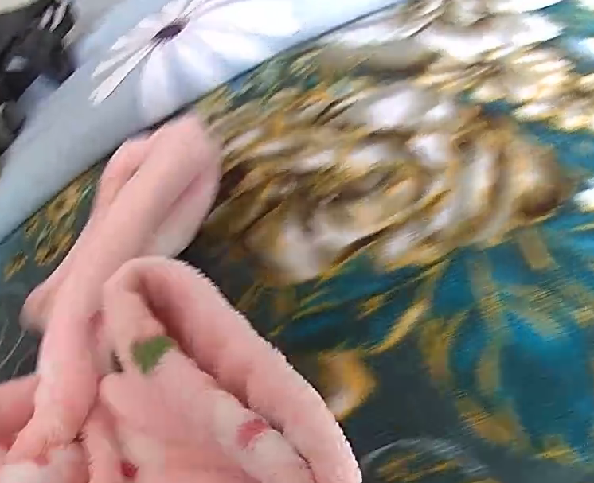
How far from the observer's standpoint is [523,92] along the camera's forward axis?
21.2 cm

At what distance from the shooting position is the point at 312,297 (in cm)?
18.4

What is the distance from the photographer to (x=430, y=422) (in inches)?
5.52

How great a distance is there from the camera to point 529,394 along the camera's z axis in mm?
134

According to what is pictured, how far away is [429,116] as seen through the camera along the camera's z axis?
0.724ft

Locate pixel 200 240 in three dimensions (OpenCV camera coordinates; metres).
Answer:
(-0.045, -0.001, 0.226)

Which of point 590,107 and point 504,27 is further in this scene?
point 504,27

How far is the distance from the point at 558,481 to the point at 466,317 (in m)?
0.062

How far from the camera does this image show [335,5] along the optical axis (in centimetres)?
30.6

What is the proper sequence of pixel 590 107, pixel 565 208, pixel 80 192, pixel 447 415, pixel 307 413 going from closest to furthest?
pixel 307 413, pixel 447 415, pixel 565 208, pixel 590 107, pixel 80 192

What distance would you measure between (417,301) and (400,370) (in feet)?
0.087

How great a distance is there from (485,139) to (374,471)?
146mm

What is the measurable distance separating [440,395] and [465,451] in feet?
0.065

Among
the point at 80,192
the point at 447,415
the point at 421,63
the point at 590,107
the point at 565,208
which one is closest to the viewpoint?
the point at 447,415

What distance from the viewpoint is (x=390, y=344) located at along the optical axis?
16.1cm

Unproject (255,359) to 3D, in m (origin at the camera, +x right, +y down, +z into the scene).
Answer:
(-0.011, 0.030, 0.123)

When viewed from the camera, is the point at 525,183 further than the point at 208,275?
No

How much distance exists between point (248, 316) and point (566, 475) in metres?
0.129

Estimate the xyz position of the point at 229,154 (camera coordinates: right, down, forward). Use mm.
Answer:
(-35, -47, 255)

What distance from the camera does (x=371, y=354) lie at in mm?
161

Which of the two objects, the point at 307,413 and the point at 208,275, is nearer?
the point at 307,413

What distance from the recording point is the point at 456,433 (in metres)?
0.135

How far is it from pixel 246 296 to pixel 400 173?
8.3cm
